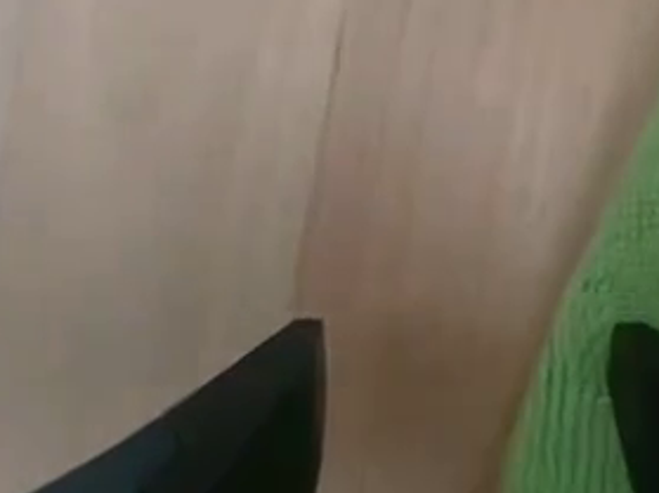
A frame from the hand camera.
estimated depth of the spot at x=442, y=392: 12.2 centimeters
range to the spot at x=556, y=109: 12.1 centimeters
camera-to-spot at x=386, y=81 distance: 12.1 centimeters
depth reading for the spot at x=312, y=345: 10.6 centimeters
the spot at x=509, y=159 z distance from camera: 12.1 centimeters
